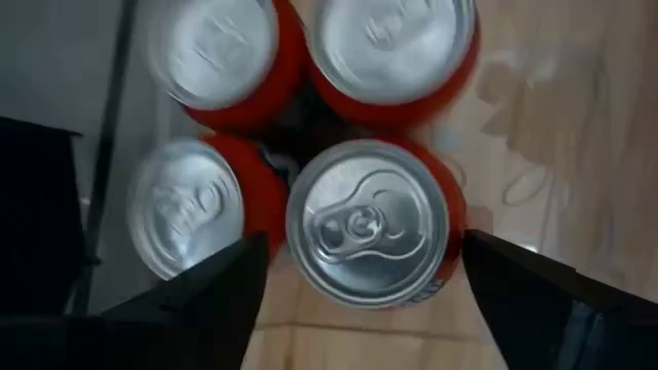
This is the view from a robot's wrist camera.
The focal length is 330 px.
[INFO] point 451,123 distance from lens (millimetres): 213
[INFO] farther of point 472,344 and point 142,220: point 472,344
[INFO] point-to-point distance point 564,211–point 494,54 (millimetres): 105
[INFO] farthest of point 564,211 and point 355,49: point 564,211
